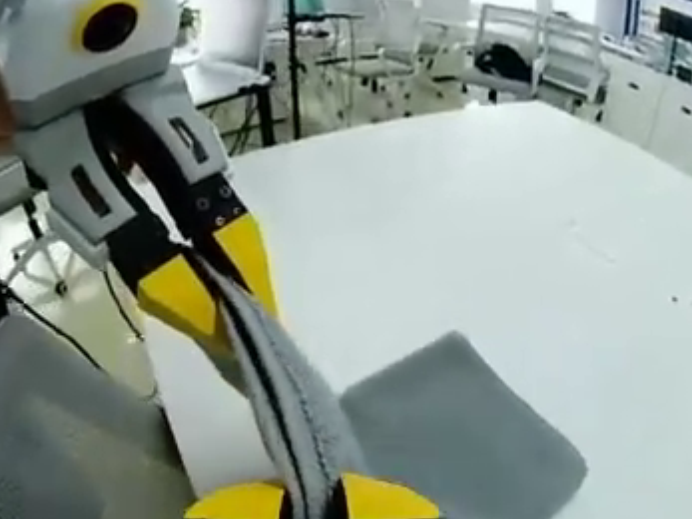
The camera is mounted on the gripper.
Q: In this picture, how far from the camera is the towel at column 459, row 434 in millimetres? Number only.
A: 308
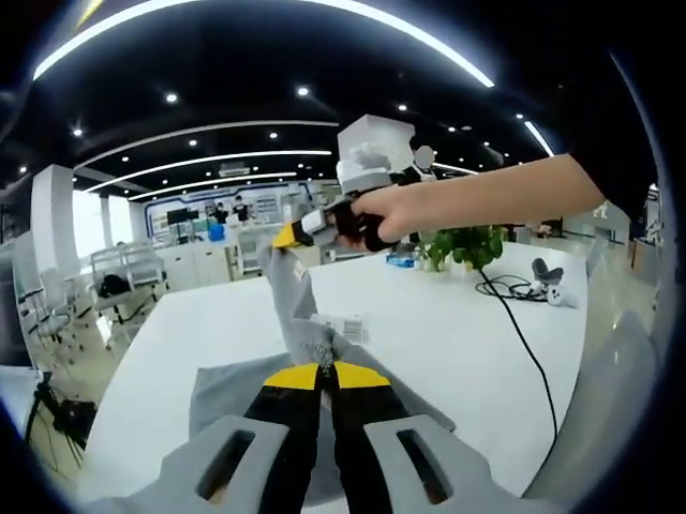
Q: In this picture, how far from the camera is the white table at column 450, row 332 in millimetres? Number only.
A: 489
